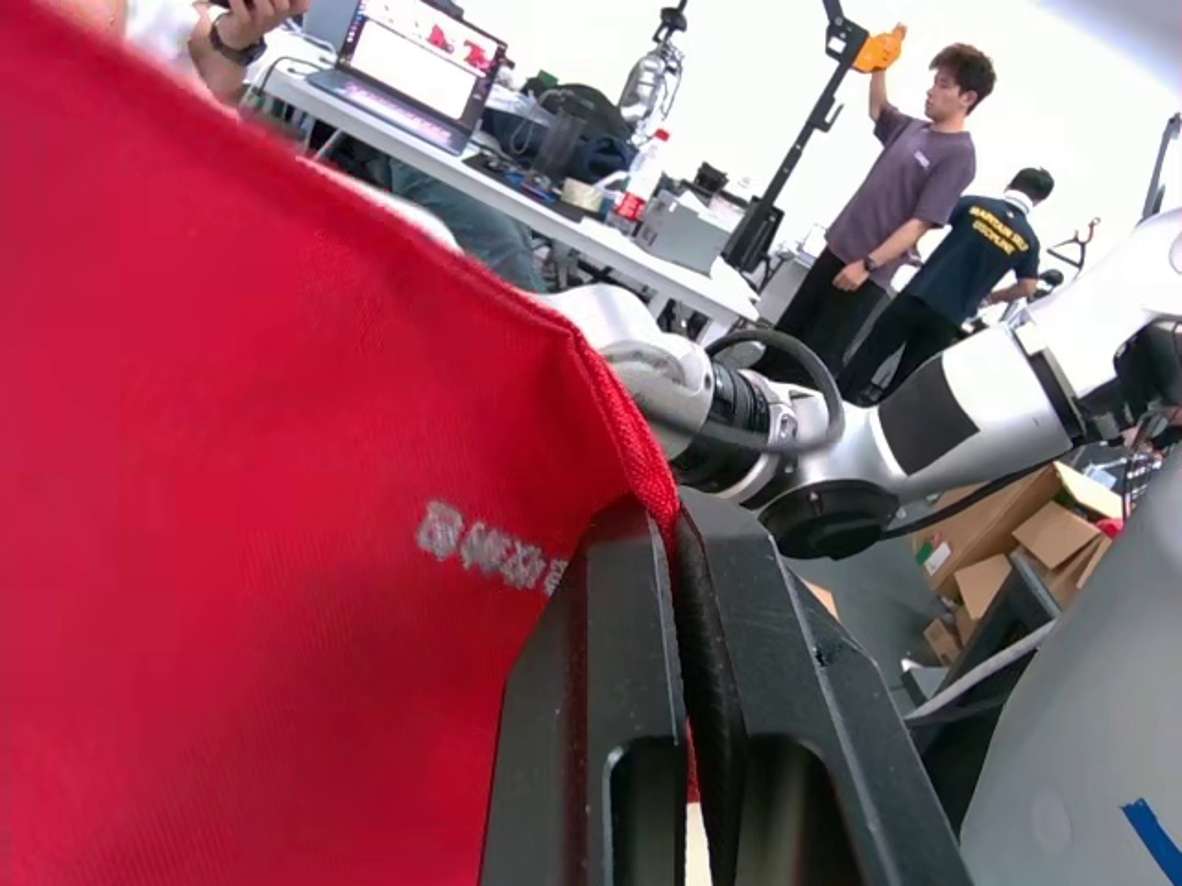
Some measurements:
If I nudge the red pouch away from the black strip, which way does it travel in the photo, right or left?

left

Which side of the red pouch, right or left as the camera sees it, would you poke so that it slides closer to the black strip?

left

